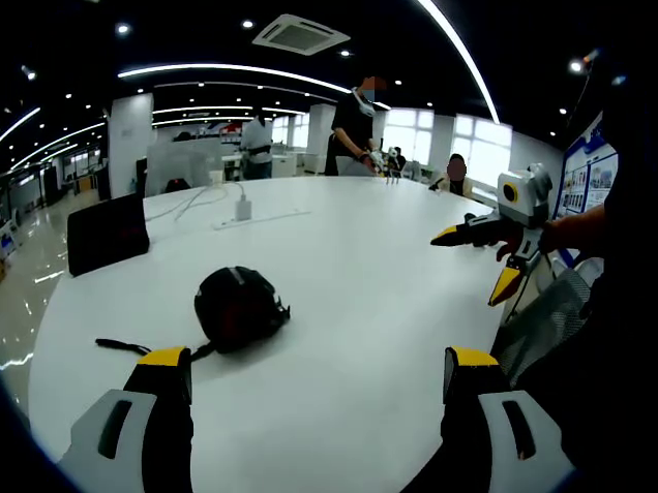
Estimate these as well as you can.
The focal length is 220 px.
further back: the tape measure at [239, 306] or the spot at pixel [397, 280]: The spot at pixel [397, 280].
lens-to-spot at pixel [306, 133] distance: 234.7 in.
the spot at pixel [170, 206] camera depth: 26.0 in.
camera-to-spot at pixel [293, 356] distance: 8.8 in.
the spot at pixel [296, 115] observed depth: 226.5 in.
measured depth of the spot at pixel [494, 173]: 154.1 in.
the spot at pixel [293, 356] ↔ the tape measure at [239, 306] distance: 3.5 in.
